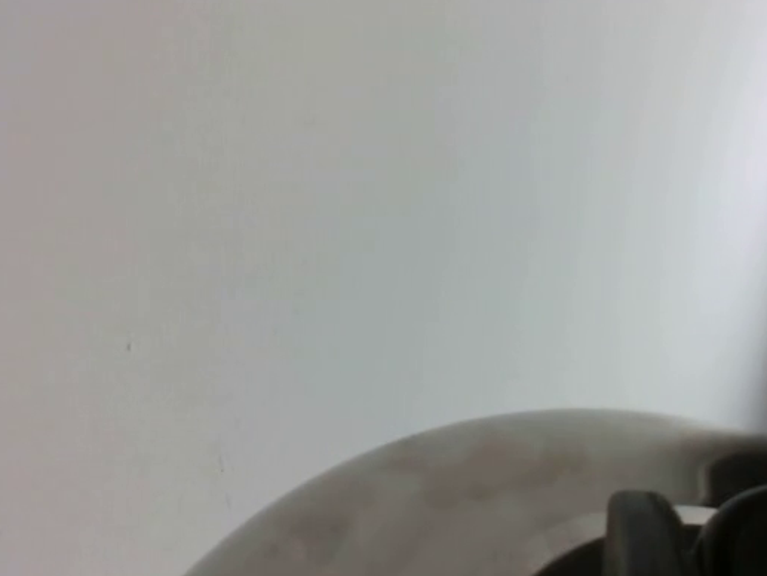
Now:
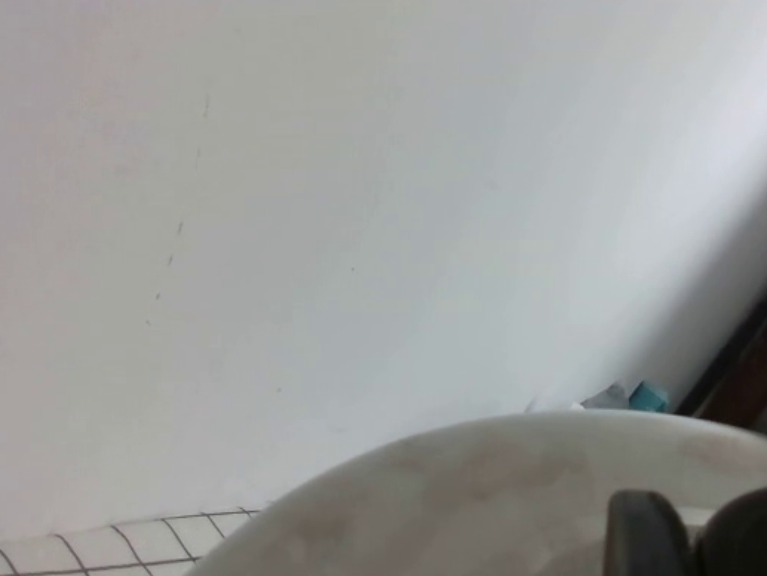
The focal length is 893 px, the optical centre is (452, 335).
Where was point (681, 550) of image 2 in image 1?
on the gripper
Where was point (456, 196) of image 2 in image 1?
[470, 400]
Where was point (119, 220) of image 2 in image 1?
[178, 569]
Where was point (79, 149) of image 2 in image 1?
[123, 536]
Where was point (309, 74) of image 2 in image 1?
[291, 384]
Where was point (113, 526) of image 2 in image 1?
out of view
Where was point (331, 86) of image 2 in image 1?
[314, 382]
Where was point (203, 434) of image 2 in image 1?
out of view
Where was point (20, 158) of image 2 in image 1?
[78, 566]
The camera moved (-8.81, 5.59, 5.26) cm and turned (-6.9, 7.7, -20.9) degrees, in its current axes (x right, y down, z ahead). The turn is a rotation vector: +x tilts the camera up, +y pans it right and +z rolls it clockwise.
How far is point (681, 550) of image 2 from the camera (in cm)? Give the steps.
Same point in image 1: it moves with the camera, so can't triangulate
Depth by eye: about 9.4 cm
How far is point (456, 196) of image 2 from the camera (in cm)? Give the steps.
Same point in image 1: (470, 400)
Lens distortion: small
Corrected for the turn = (470, 400) rotated by (6.9, -7.7, 20.9) degrees = (347, 275)
Parallax in x = 347 - 456 = -109 px
Pixels from centre = 347 - 452 = -105 px
Depth = (focal length * move right - pixels from centre * move ahead) / parallax = (893 * (-8.81) - (-105) * 5.26) / (-109) = (-7867.33 - (-552.3)) / (-109) = -7315.03 / (-109) = 67.1 cm
